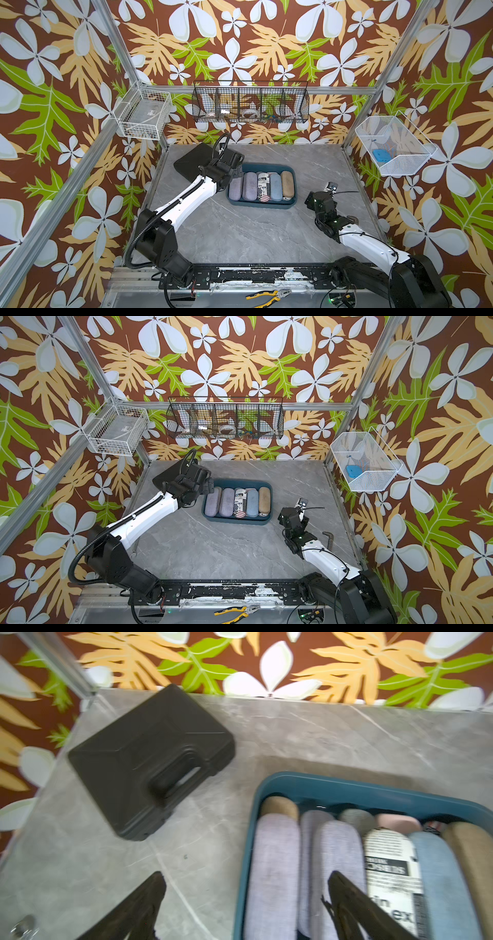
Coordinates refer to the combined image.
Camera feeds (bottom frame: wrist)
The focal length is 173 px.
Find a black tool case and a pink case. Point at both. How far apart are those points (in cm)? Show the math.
Black tool case: pixel (149, 759), depth ≈ 27.7 cm
Pink case: pixel (397, 822), depth ≈ 27.2 cm
Offset in the image plane ≈ 40.5 cm
Depth offset = 27.7 − 27.2 = 0.5 cm
Total distance = √(offset in the image plane² + depth offset²) = √(40.5² + 0.5²) = 40.5 cm
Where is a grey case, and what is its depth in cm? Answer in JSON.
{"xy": [357, 816], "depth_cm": 27.1}
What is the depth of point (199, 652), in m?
0.362
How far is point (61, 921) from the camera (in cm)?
25.6
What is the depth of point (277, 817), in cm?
23.9
